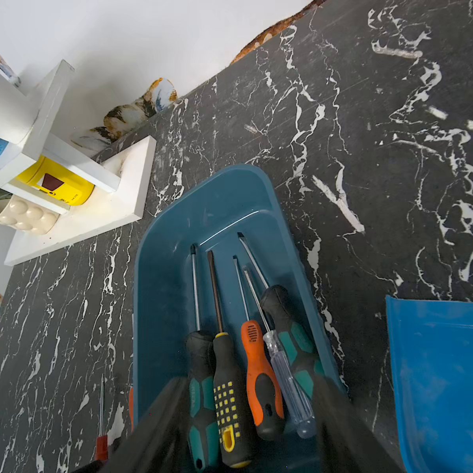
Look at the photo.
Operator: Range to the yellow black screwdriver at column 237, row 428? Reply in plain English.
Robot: It's roughly 20.3 cm from the lens.
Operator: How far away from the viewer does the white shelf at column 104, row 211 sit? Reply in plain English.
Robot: 48.2 cm from the camera.
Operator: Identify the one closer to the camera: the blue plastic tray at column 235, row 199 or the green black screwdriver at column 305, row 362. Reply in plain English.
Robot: That would be the green black screwdriver.
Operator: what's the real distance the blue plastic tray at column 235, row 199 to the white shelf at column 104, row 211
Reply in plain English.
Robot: Looks like 31.2 cm.
